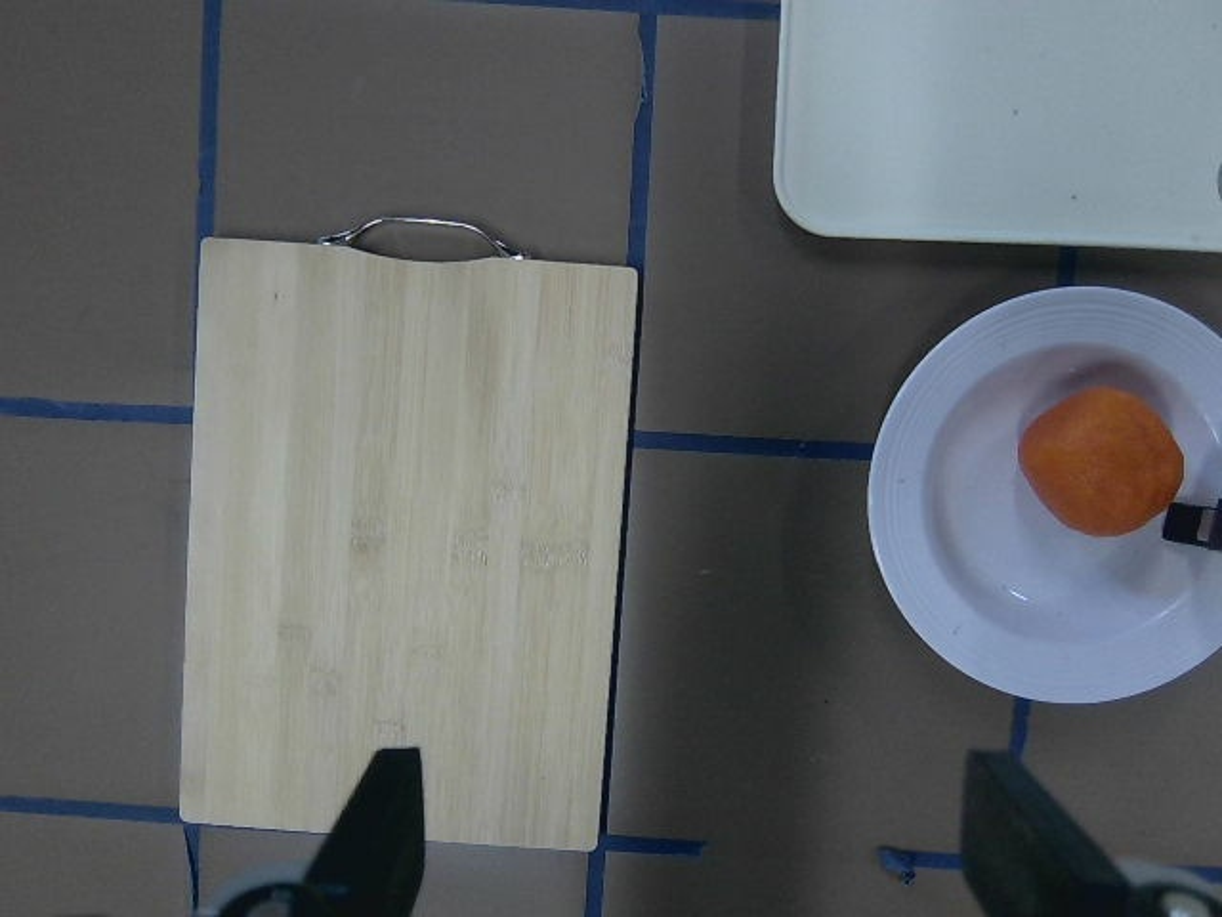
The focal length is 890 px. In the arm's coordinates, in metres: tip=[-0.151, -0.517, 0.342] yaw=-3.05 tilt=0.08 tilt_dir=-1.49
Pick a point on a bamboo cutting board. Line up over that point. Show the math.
Bamboo cutting board: pixel (413, 425)
Spot straight below the gripper: (643, 541)
Gap right in the picture ≈ -0.128 m
Gap up in the picture ≈ 0.070 m
Picture right, in the arm's axes = (cos(yaw), sin(yaw)) = (cos(-3.05), sin(-3.05)) = (-0.996, -0.091)
Picture up, in the arm's axes = (-sin(yaw), cos(yaw)) = (0.091, -0.996)
Move = gap right × picture right + gap up × picture up = -0.128 × (-0.996, -0.091) + 0.070 × (0.091, -0.996) = (0.134, -0.058) m
Target = tip + move = (-0.151, -0.517) + (0.134, -0.058) = (-0.017, -0.575) m
Length of the move = √(0.134² + (-0.058)²) = 0.146 m
Lined up to begin with (within 0.02 m)? 0.146 ≥ 0.02, so no
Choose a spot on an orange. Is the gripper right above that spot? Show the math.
Orange: pixel (1100, 457)
Spot straight below the gripper: (643, 541)
Gap right in the picture ≈ 0.233 m
Gap up in the picture ≈ 0.044 m
Picture right, in the arm's axes = (cos(yaw), sin(yaw)) = (cos(-3.05), sin(-3.05)) = (-0.996, -0.091)
Picture up, in the arm's axes = (-sin(yaw), cos(yaw)) = (0.091, -0.996)
Move = gap right × picture right + gap up × picture up = 0.233 × (-0.996, -0.091) + 0.044 × (0.091, -0.996) = (-0.228, -0.065) m
Target = tip + move = (-0.151, -0.517) + (-0.228, -0.065) = (-0.379, -0.582) m
Length of the move = √((-0.228)² + (-0.065)²) = 0.237 m
Lined up (within 0.02 m)? 0.237 ≥ 0.02, so no
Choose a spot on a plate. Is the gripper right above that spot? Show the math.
Plate: pixel (1041, 610)
Spot straight below the gripper: (643, 541)
Gap right in the picture ≈ 0.224 m
Gap up in the picture ≈ -0.044 m
Picture right, in the arm's axes = (cos(yaw), sin(yaw)) = (cos(-3.05), sin(-3.05)) = (-0.996, -0.091)
Picture up, in the arm's axes = (-sin(yaw), cos(yaw)) = (0.091, -0.996)
Move = gap right × picture right + gap up × picture up = 0.224 × (-0.996, -0.091) + (-0.044) × (0.091, -0.996) = (-0.227, 0.023) m
Target = tip + move = (-0.151, -0.517) + (-0.227, 0.023) = (-0.378, -0.494) m
Length of the move = √((-0.227)² + 0.023²) = 0.228 m
Lined up (within 0.02 m)? 0.228 ≥ 0.02, so no
